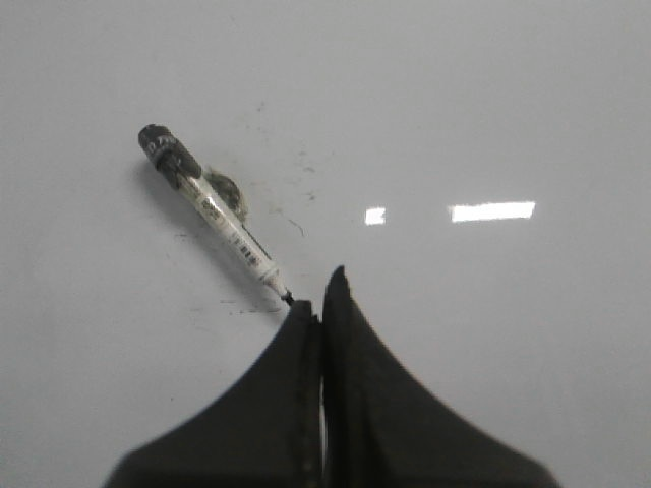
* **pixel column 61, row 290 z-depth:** 31.6 cm
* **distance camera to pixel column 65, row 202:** 32.1 cm
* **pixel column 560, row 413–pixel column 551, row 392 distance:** 1.3 cm
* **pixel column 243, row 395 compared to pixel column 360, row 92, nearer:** pixel column 243, row 395
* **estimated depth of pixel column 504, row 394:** 31.1 cm
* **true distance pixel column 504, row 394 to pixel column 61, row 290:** 28.4 cm
